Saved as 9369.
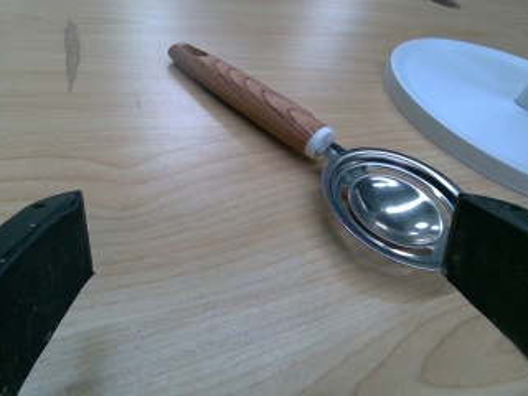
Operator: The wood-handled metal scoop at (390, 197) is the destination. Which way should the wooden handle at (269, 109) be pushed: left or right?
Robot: Right
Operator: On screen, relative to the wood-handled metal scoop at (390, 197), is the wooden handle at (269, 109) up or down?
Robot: Up
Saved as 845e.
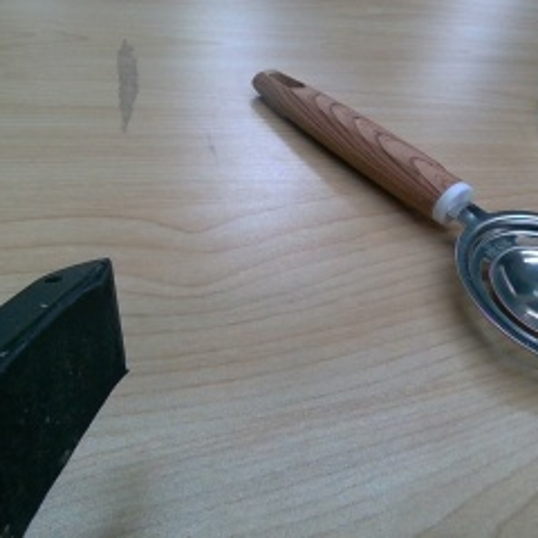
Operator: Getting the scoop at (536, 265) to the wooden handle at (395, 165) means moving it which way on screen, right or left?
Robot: Left
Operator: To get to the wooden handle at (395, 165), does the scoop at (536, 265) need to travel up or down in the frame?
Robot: Up
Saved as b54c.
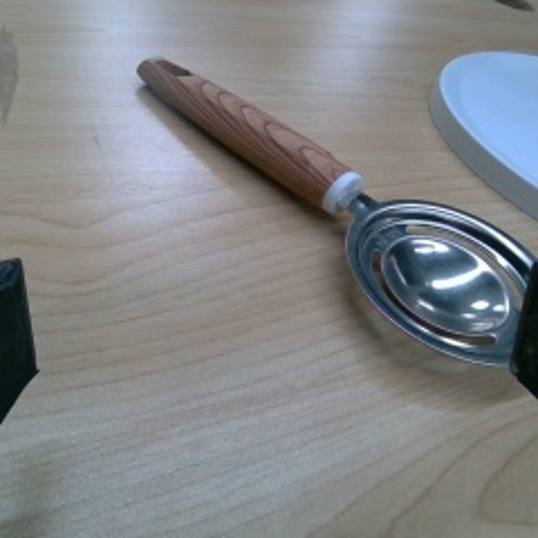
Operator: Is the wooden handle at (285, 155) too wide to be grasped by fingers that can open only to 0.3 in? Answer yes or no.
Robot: Yes
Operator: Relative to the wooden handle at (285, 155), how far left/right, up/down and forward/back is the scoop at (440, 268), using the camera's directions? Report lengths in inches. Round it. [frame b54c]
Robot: Right by 2 in, down by 2 in and back by 1 in
